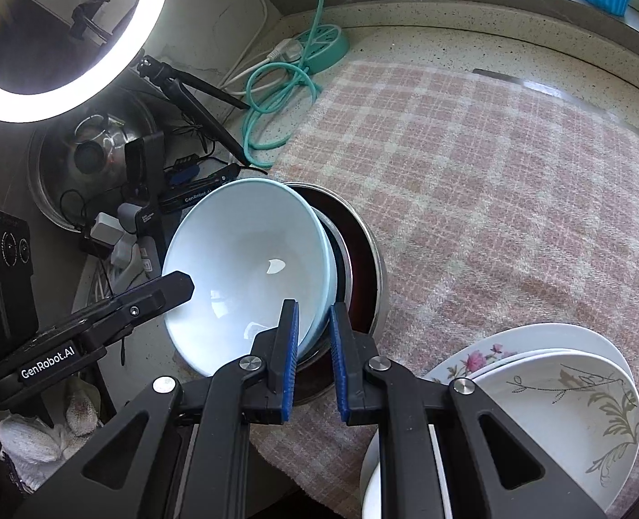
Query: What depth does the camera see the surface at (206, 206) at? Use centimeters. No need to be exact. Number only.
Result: 16
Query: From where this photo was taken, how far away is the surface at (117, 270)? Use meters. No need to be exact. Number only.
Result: 0.41
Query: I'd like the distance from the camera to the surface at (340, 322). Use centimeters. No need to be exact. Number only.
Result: 11
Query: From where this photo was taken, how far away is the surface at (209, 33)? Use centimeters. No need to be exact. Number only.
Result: 33
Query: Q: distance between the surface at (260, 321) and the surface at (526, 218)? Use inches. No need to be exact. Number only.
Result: 8
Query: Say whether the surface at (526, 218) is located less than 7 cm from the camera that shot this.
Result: no
